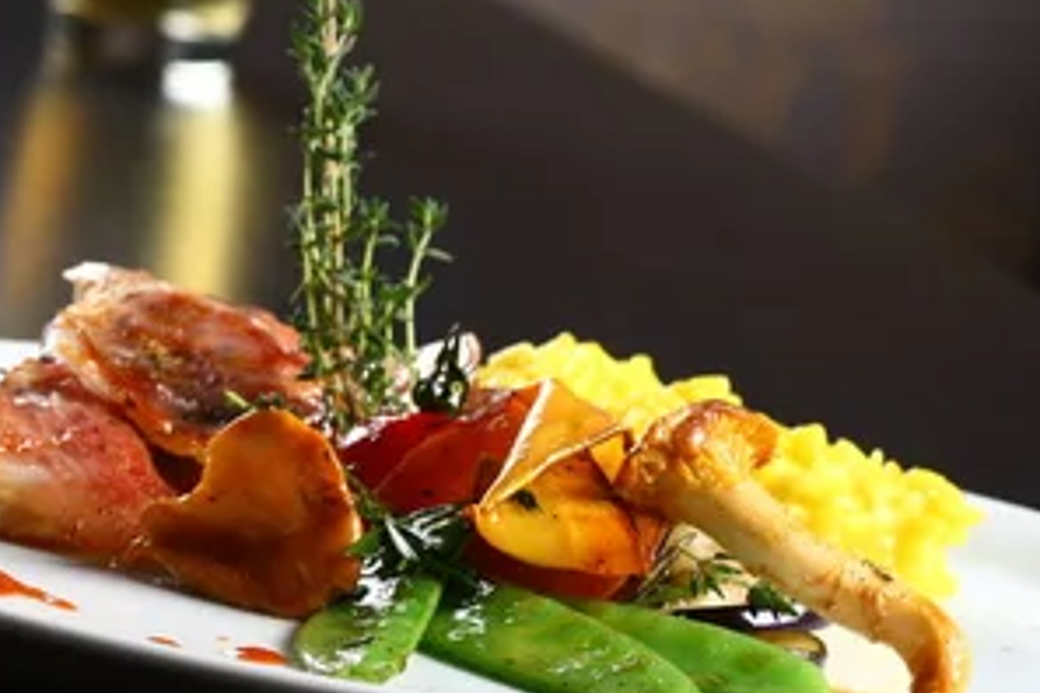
Q1. The green bean located at (x=558, y=656) to the green herb garnish located at (x=330, y=194), how far?
[1] 0.131 m
[2] 0.066 m
[3] 0.034 m
A1. [1]

Q2. What's the range from the camera to the yellow rice?
[1] 0.421 m
[2] 0.783 m
A2. [2]

